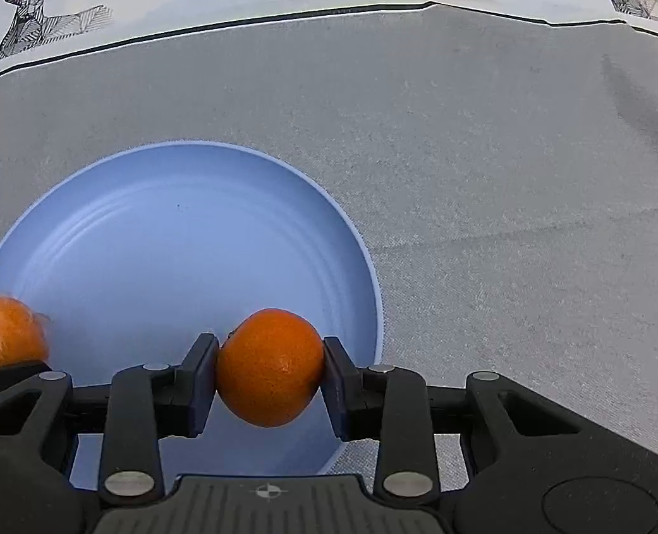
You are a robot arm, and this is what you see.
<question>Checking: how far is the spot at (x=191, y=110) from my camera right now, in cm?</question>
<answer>28.2</answer>
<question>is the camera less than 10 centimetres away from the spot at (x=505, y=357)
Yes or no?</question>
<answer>No</answer>
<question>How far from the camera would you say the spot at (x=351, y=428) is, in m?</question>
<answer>0.098</answer>
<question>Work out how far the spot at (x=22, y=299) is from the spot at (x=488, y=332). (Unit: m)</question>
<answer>0.238</answer>
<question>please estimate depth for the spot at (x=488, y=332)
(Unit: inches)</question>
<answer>8.6</answer>
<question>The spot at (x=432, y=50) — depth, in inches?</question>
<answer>12.2</answer>
